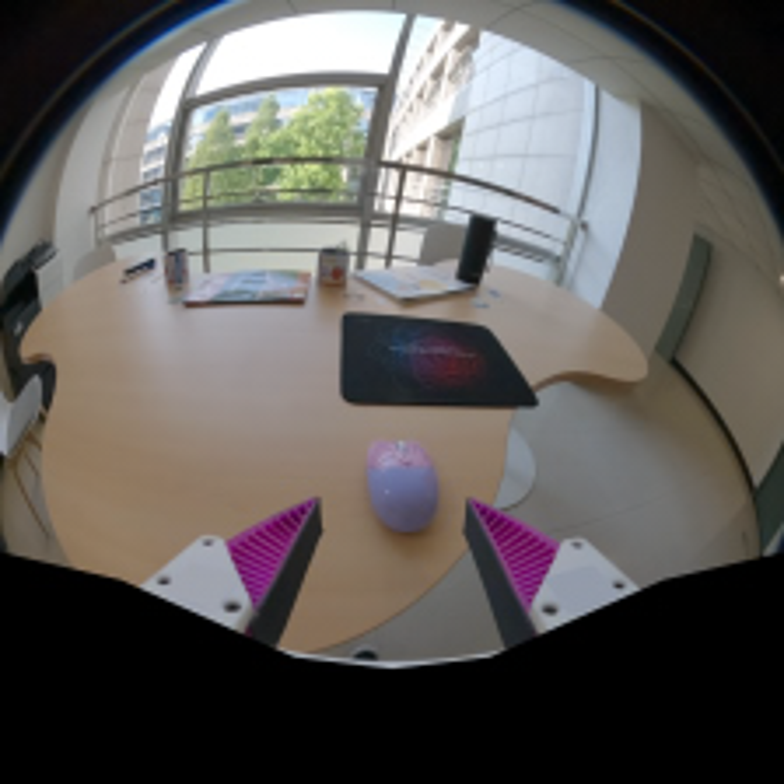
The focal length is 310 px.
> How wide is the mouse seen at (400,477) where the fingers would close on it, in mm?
59 mm
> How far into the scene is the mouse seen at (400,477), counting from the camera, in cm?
26.1 cm
